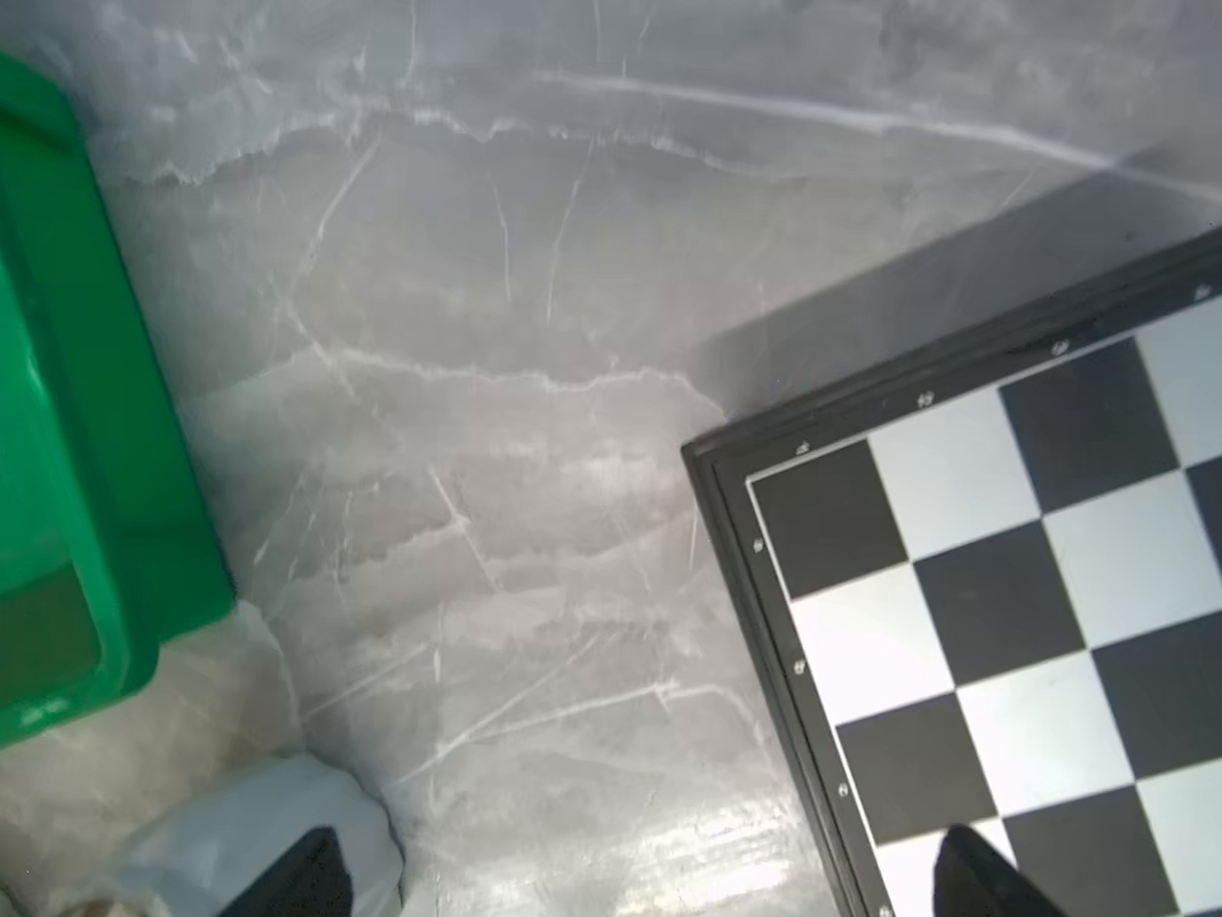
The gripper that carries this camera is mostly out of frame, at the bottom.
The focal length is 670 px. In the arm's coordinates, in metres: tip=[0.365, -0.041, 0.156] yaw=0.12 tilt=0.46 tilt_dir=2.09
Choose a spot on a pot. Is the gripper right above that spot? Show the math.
Pot: at (264, 831)
Where the gripper would land: (722, 621)
Error right in the image ≈ -0.151 m
Error up in the image ≈ -0.064 m
Image right, in the arm's axes = (cos(yaw), sin(yaw)) = (cos(0.12), sin(0.12)) = (0.993, 0.120)
Image up, in the arm's axes = (-sin(yaw), cos(yaw)) = (-0.120, 0.993)
Move = error right × image right + error up × image up = -0.151 × (0.993, 0.120) + (-0.064) × (-0.120, 0.993) = (-0.142, -0.082) m
New position = tip + move = (0.365, -0.041) + (-0.142, -0.082) = (0.223, -0.123) m
Length of the move = √((-0.142)² + (-0.082)²) = 0.164 m
Lined up (within 0.02 m)? 0.164 ≥ 0.02, so no
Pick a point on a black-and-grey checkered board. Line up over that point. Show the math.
Black-and-grey checkered board: at (1151, 625)
Where the gripper would land: (722, 621)
Error right in the image ≈ 0.116 m
Error up in the image ≈ 0.013 m
Image right, in the arm's axes = (cos(yaw), sin(yaw)) = (cos(0.12), sin(0.12)) = (0.993, 0.120)
Image up, in the arm's axes = (-sin(yaw), cos(yaw)) = (-0.120, 0.993)
Move = error right × image right + error up × image up = 0.116 × (0.993, 0.120) + 0.013 × (-0.120, 0.993) = (0.114, 0.027) m
New position = tip + move = (0.365, -0.041) + (0.114, 0.027) = (0.479, -0.014) m
Length of the move = √(0.114² + 0.027²) = 0.117 m
Lined up already (within 0.02 m)? 0.117 ≥ 0.02, so no
